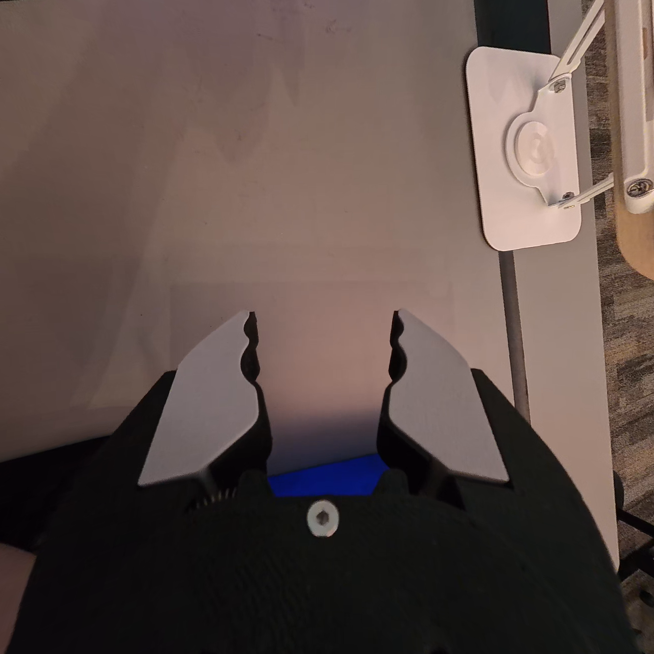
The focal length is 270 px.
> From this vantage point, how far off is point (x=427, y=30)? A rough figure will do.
~29 cm
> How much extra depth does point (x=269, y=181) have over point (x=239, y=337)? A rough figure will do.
~14 cm
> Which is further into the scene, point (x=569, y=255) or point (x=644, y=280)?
point (x=644, y=280)
